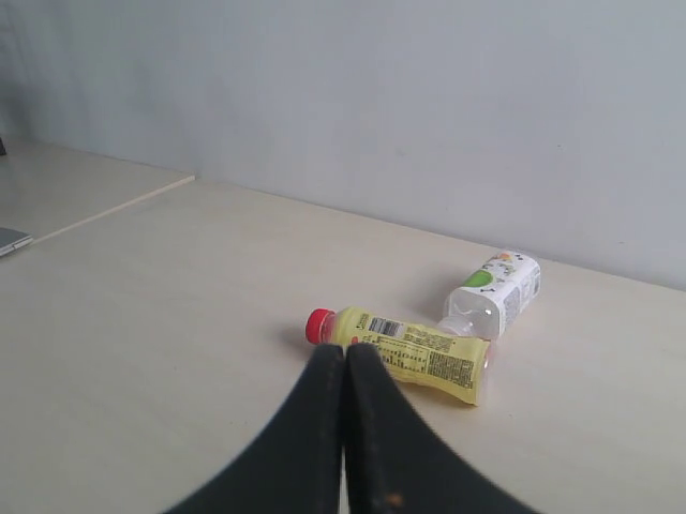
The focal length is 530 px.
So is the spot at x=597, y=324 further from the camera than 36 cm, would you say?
yes
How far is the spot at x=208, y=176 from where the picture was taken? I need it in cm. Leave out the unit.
113
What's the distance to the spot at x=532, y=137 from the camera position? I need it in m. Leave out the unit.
0.71
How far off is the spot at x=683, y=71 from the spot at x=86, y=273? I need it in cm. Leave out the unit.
82
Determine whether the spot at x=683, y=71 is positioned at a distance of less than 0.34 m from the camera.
no
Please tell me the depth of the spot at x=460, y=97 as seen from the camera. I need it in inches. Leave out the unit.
29
